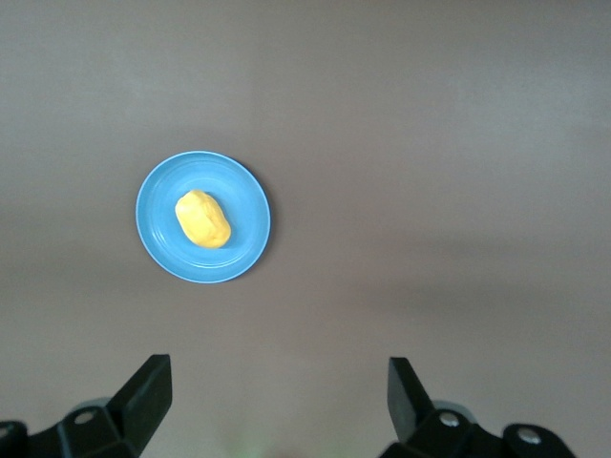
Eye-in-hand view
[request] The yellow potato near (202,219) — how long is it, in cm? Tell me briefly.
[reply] The longest visible dimension of the yellow potato near (202,219) is 8.7 cm.
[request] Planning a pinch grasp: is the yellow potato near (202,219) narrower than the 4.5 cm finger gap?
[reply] no
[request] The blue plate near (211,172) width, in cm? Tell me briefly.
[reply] Side to side, the width of the blue plate near (211,172) is about 19.8 cm.
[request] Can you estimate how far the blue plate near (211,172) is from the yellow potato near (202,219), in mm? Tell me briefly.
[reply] Between the yellow potato near (202,219) and the blue plate near (211,172), the distance is 78 mm.
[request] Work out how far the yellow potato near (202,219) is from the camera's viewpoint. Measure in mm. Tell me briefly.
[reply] Along the camera's viewing axis, the yellow potato near (202,219) is 516 mm out.
